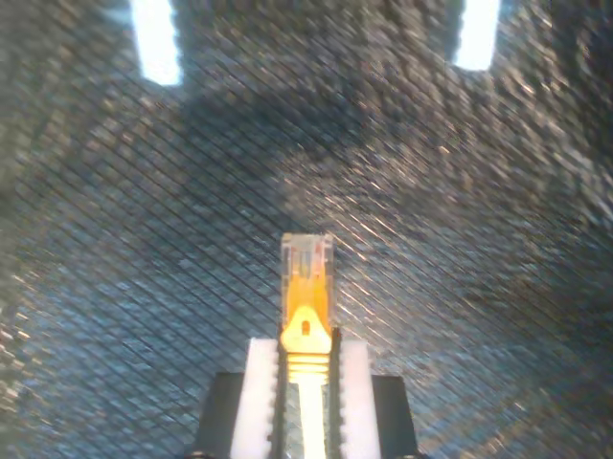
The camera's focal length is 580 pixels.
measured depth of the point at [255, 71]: 394 millimeters
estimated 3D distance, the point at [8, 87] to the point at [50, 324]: 160 millimeters
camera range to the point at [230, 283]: 397 millimeters
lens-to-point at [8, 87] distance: 388 millimeters
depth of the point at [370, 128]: 400 millimeters
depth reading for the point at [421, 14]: 398 millimeters
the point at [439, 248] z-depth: 404 millimeters
